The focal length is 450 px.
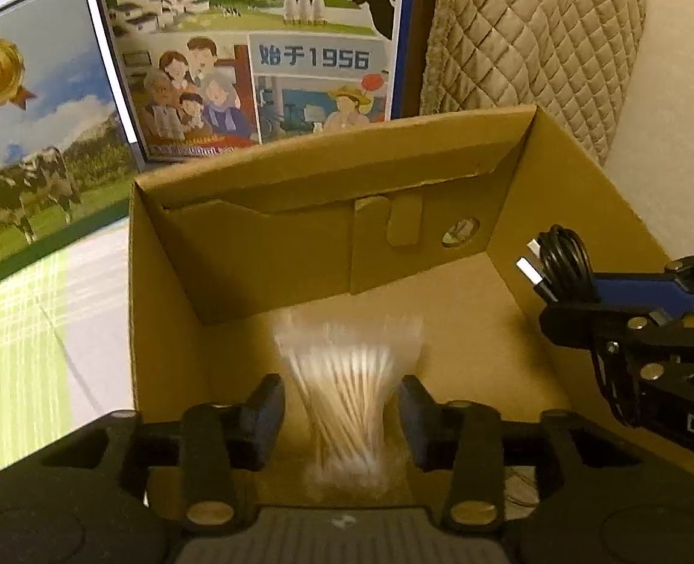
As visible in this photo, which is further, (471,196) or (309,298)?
(309,298)

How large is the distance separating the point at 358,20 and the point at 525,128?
125 millimetres

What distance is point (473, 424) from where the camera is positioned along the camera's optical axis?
92mm

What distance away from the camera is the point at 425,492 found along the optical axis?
21.7 centimetres

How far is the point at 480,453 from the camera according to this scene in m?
0.079

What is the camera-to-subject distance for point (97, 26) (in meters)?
0.255

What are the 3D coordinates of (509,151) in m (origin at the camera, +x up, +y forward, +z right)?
(0.071, 0.228, 0.089)

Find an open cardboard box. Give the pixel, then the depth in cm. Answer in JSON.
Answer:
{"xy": [331, 157], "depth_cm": 19.9}

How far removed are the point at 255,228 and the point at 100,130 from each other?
152 millimetres

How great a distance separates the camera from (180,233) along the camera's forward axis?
20.7cm

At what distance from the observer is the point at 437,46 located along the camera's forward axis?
377 millimetres

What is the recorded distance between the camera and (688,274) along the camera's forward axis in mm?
136

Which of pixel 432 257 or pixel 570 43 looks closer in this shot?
pixel 432 257

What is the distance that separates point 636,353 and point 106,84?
1.036ft

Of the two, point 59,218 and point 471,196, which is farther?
point 59,218

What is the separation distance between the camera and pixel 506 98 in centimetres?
45.1

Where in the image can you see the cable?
[562,259]

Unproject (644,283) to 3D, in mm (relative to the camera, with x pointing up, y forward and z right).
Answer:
(-1, 146, 114)

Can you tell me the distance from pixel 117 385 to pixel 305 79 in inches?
9.43
